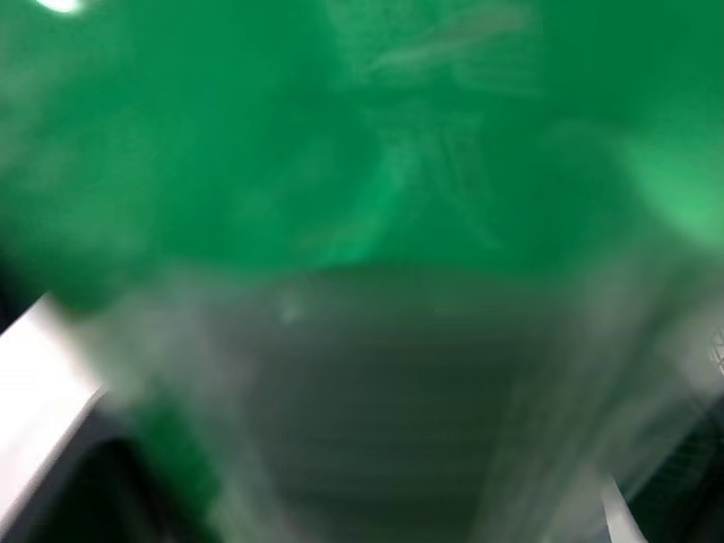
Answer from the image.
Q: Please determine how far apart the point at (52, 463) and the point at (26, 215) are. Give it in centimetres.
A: ~10.6 centimetres.
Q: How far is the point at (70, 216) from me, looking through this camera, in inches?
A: ~5.4 inches.
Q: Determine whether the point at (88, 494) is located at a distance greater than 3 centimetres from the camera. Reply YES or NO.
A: YES.
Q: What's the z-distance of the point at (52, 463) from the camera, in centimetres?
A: ~6.2 centimetres.
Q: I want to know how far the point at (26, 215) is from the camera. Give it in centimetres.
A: ~13.7 centimetres.
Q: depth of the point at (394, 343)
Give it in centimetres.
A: ~8.9 centimetres.
